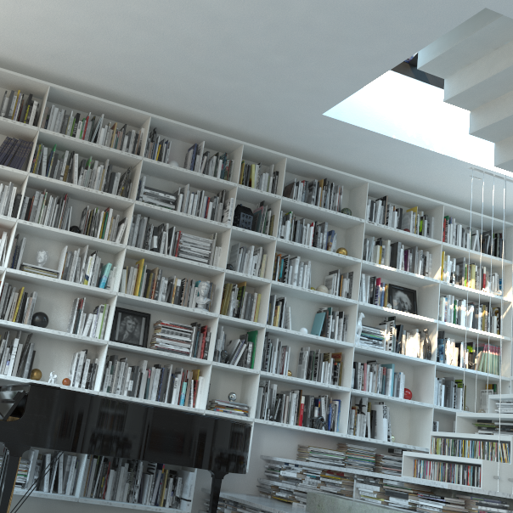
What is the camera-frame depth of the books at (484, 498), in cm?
430.3
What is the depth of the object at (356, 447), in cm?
635.9
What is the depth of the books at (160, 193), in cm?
622.1
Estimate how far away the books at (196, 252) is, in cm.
620.7
